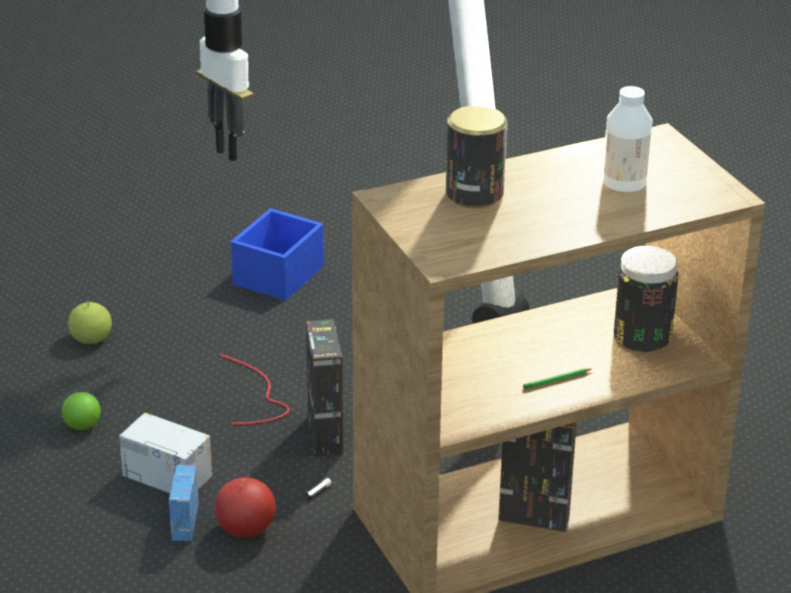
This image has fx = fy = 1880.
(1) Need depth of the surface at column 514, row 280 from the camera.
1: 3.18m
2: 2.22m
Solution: 1
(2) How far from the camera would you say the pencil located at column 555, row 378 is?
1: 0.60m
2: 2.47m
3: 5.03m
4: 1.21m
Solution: 2
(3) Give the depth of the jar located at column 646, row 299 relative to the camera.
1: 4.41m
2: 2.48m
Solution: 2
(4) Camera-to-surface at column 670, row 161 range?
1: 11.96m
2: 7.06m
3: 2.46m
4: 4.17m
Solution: 3
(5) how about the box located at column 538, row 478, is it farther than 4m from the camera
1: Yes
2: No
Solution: 2
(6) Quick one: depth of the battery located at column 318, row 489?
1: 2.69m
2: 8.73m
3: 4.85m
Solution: 1
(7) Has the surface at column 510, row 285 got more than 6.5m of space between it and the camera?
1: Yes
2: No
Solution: 2
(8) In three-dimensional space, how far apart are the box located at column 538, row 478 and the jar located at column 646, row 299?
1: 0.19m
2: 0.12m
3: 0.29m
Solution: 3
